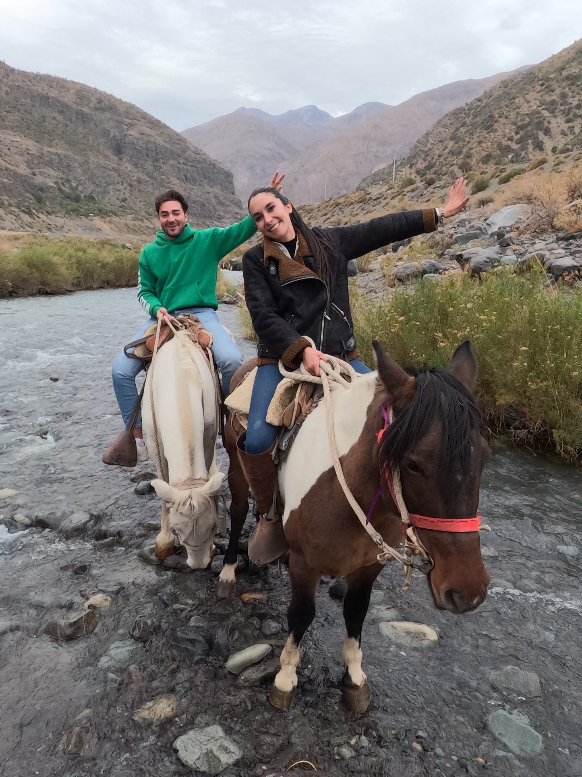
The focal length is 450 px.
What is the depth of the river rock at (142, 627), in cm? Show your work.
Edge pixels: (147, 617), (136, 641)
Real size ≈ 16.3 cm
Size in the image = √((147 - 136)² + (641 - 617)²) = 26 px
Depth = focal length × real size / size in the image = 450 × 16.3 / 26 = 282.1 cm
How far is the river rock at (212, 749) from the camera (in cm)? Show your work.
Edge pixels: (189, 730), (221, 771)
Real size ≈ 24.5 cm
Size in the image = √((221 - 189)² + (771 - 730)²) = 52 px
Depth = focal length × real size / size in the image = 450 × 24.5 / 52 = 212.0 cm
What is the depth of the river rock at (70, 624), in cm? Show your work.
Edge pixels: (44, 632), (97, 617)
Real size ≈ 34.9 cm
Size in the image = √((97 - 44)² + (632 - 617)²) = 55 px
Depth = focal length × real size / size in the image = 450 × 34.9 / 55 = 285.5 cm
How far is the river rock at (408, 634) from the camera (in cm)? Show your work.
Edge pixels: (379, 631), (438, 636)
Real size ≈ 37.8 cm
Size in the image = √((438 - 379)² + (636 - 631)²) = 59 px
Depth = focal length × real size / size in the image = 450 × 37.8 / 59 = 288.3 cm
